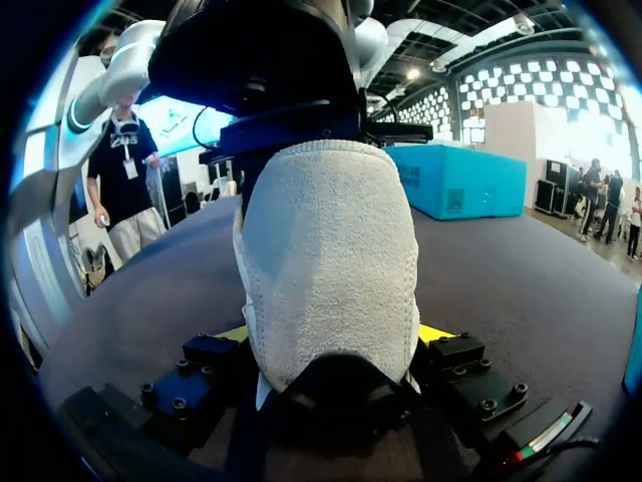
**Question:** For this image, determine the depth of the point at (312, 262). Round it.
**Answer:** Approx. 0.07 m

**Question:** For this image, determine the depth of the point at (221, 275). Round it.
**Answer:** Approx. 0.23 m

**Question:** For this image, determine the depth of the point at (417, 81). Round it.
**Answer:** Approx. 4.83 m

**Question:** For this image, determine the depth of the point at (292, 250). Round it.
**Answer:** Approx. 0.07 m

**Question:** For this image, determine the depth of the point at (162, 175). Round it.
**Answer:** Approx. 1.87 m

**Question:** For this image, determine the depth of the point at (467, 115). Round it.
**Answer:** Approx. 4.12 m

